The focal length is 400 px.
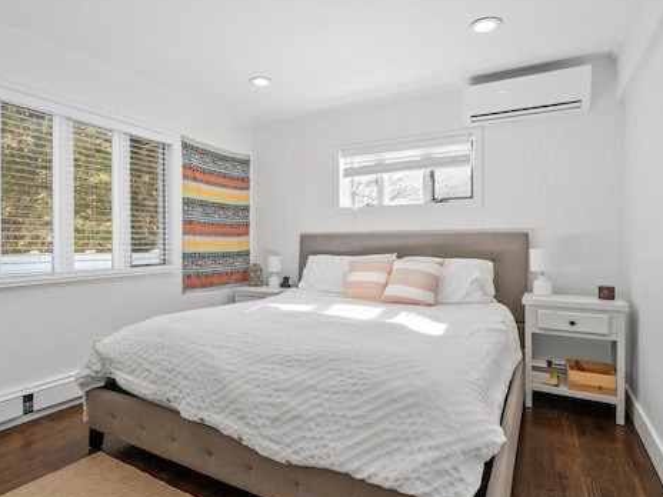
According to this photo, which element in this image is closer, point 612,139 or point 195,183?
point 612,139

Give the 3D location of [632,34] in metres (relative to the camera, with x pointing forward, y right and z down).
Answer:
(2.50, 1.82, -1.30)

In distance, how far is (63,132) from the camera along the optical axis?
274 centimetres

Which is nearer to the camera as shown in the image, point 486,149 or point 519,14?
point 519,14

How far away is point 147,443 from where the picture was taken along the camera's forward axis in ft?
6.24

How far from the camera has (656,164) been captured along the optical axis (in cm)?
214

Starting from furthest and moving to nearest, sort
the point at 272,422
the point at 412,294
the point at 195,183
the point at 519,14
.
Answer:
the point at 195,183 → the point at 412,294 → the point at 519,14 → the point at 272,422

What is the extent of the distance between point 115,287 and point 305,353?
2.16 m

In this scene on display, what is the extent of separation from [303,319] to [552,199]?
2.24 m

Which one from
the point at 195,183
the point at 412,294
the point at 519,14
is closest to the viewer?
the point at 519,14

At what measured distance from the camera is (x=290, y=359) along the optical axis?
5.32 ft

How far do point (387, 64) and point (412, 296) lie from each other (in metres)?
1.72

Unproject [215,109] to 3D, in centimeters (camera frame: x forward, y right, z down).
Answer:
(397, -117, -139)

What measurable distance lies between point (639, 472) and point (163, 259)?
3500mm

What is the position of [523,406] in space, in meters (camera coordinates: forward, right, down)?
(2.77, 1.30, 1.08)

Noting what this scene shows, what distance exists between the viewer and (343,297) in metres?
3.19

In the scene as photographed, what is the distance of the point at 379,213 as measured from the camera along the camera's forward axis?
12.6ft

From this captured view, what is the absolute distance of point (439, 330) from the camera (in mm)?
2041

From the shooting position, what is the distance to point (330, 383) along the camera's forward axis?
57.9 inches

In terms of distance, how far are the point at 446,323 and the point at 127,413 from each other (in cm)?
172

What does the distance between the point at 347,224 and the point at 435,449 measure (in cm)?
289

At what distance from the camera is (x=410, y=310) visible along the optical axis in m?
2.65

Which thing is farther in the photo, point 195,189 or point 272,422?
point 195,189
